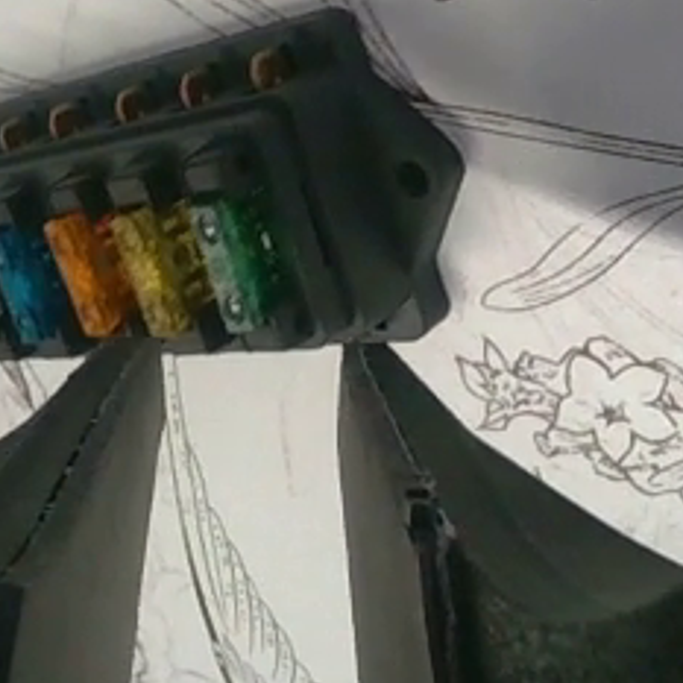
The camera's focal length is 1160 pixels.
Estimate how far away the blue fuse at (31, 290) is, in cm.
19.3
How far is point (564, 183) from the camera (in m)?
0.162
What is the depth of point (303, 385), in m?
0.211
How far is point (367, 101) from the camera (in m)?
0.167
